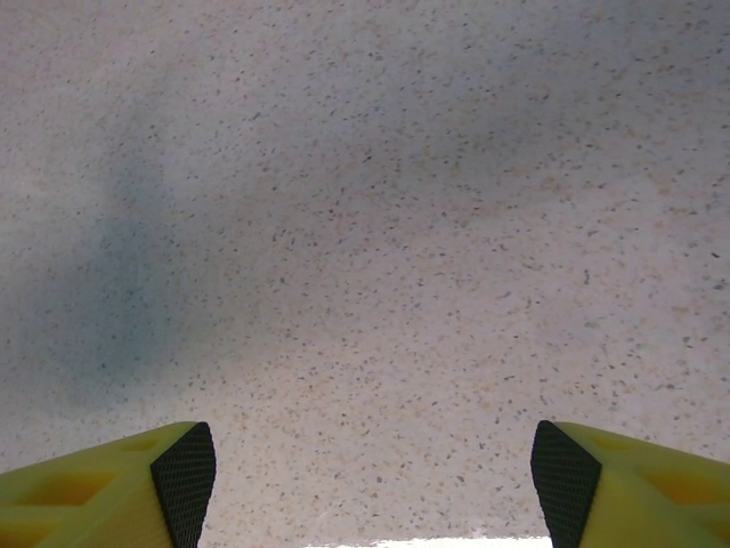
Query: Checking: how far is the point at x=639, y=320 from the point at x=358, y=308 in inches?
Result: Measured point to point, the point at x=639, y=320 and the point at x=358, y=308 are 6.2 in apart.
Query: Checking: how far is the point at x=361, y=127 from the point at x=449, y=437 in inches?
Result: Measured point to point, the point at x=361, y=127 and the point at x=449, y=437 are 8.1 in apart.
Query: Checking: how far is the point at x=91, y=387 from the point at x=605, y=401 in inches?
Result: Measured point to point, the point at x=91, y=387 and the point at x=605, y=401 are 15.3 in apart.
Query: How far off is the point at x=605, y=401 from whoever took this picture in inches?
Result: The point at x=605, y=401 lies at roughly 9.0 in from the camera.
Query: what depth is the point at x=361, y=127 at
Answer in inches.
Result: From where the picture was taken, the point at x=361, y=127 is about 11.8 in away.
Query: From where this photo was taken, how far away is the point at x=358, y=308 in inches?
Result: The point at x=358, y=308 appears at a camera distance of 11.4 in.
Query: How far off is the point at x=639, y=320 from whoever took this picture in inches?
Result: Seen from the camera, the point at x=639, y=320 lies at a depth of 8.9 in.
Query: For my depth test, please say which of the point at x=272, y=353 and the point at x=91, y=387 is the farther object.
Result: Between the point at x=272, y=353 and the point at x=91, y=387, the more distant from the lens is the point at x=91, y=387.
